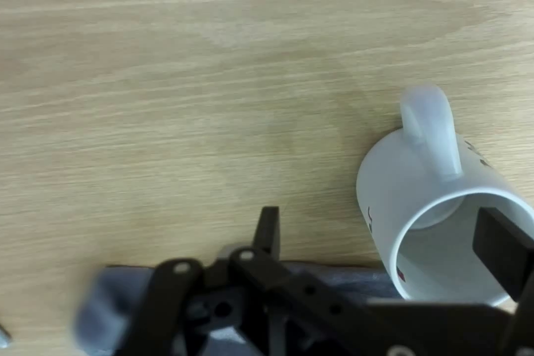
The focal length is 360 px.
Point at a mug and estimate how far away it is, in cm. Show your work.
Position in the image: (398, 173)
Opposite edges: (380, 140), (504, 300)
Size in pixels = sqrt((504 - 380)^2 + (300 - 140)^2) = 202 px
True size ≈ 13.1 cm
Depth = focal length * true size / size in pixels = 360 * 13.1 / 202 = 23.3 cm
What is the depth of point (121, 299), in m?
0.32
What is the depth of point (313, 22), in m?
0.25
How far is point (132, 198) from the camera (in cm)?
30.1
